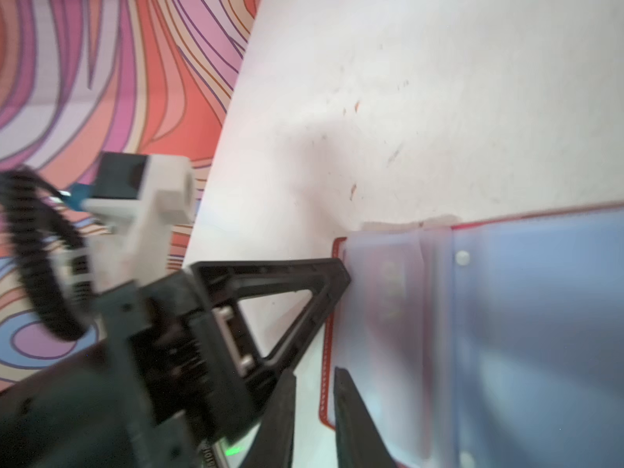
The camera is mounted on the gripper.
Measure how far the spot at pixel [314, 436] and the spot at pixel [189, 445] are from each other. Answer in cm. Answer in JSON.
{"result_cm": 10.7}
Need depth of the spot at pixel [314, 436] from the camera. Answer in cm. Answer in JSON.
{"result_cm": 16.3}
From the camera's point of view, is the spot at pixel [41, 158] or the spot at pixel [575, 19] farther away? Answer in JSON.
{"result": "spot at pixel [41, 158]"}
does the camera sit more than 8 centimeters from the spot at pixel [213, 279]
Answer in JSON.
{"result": true}
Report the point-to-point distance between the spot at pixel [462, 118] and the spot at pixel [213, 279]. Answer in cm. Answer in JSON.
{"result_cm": 14.2}
